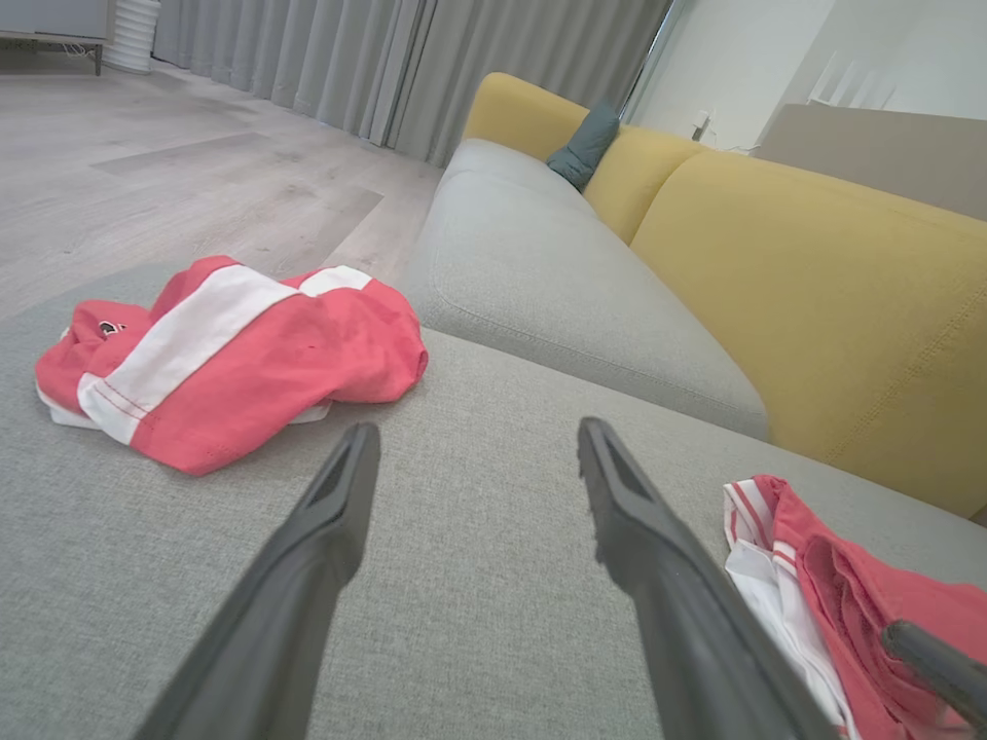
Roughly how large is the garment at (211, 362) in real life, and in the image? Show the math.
Real size ≈ 24.7 cm
Opposite edges: (54, 420), (400, 295)
Size in the image = √((400 - 54)² + (420 - 295)²) = 368 px
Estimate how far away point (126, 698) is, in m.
0.155
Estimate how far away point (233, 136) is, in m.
2.224
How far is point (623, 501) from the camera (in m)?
0.081
